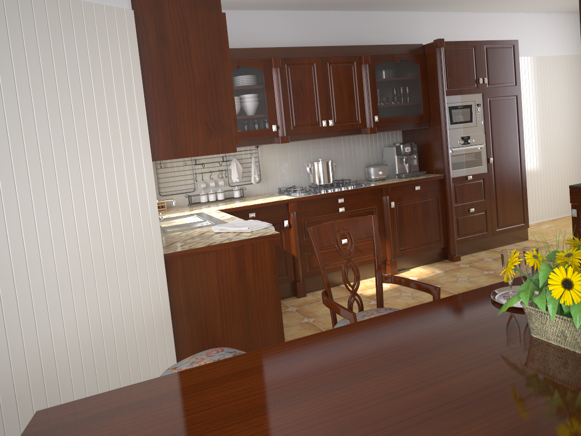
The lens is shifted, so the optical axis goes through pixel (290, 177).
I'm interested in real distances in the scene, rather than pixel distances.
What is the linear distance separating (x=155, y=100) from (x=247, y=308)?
1140mm

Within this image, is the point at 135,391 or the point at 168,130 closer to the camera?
the point at 135,391

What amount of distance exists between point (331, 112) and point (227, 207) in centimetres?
122

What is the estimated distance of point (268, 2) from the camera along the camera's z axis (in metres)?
4.24

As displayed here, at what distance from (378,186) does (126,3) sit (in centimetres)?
270

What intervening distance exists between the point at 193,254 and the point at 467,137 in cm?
325

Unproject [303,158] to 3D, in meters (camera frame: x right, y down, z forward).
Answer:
(0.12, -0.18, 4.70)

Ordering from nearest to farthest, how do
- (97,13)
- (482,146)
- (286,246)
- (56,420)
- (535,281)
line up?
(56,420), (535,281), (97,13), (286,246), (482,146)

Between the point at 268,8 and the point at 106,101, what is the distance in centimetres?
266

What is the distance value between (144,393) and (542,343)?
0.96 m

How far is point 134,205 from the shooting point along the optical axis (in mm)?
2218

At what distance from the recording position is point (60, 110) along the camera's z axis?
1.94 metres

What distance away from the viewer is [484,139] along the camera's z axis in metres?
4.84

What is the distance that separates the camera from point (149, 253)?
2278mm

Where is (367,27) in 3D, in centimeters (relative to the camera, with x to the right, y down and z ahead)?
(76, -148, 493)

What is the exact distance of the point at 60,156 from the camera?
6.36 feet

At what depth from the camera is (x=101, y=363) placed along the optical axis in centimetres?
205

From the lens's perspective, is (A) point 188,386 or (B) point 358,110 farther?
(B) point 358,110

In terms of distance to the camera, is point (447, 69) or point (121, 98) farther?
point (447, 69)

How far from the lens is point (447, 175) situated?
459cm

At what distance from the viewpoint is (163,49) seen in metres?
2.38

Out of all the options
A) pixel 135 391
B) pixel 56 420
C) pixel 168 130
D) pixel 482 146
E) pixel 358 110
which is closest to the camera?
pixel 56 420

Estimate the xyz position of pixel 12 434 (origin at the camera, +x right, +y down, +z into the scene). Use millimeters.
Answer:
(-973, 895, 1753)
